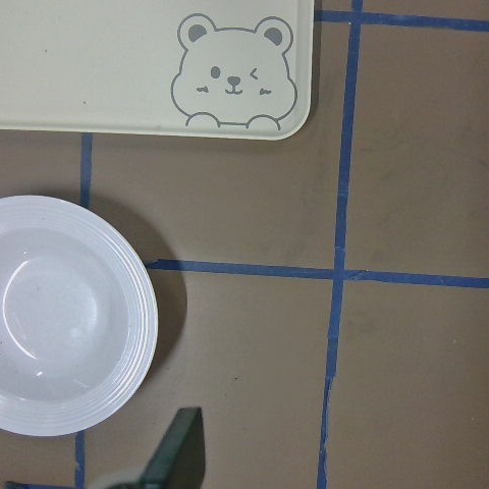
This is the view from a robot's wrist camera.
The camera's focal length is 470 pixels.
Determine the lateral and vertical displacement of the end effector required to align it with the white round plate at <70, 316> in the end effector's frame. Left: 243 millimeters / down: 38 millimeters
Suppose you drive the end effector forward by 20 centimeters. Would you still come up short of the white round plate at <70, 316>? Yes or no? Yes
